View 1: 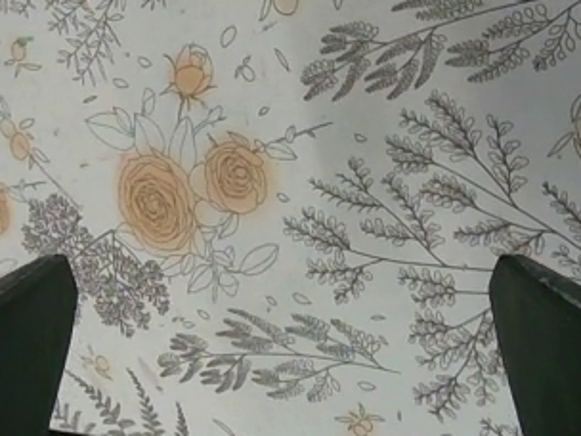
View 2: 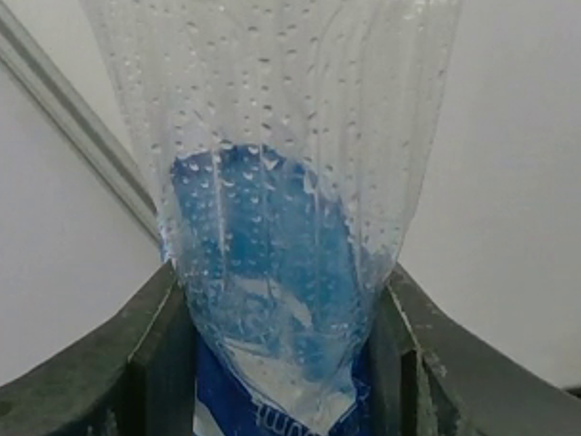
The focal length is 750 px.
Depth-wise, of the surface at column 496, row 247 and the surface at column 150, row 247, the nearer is the surface at column 496, row 247.
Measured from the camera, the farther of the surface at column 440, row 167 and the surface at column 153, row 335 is the surface at column 440, row 167.
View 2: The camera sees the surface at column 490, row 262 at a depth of five hundred seventeen millimetres.
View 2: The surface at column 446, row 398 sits seventy-nine millimetres from the camera.
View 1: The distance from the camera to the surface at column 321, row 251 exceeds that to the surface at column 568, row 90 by fifty-eight millimetres.
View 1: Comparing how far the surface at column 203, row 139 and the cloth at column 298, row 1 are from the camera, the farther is the surface at column 203, row 139.
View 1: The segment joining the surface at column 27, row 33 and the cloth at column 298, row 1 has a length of one hundred twenty-nine millimetres.
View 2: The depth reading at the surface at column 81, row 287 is seven hundred fourteen millimetres.
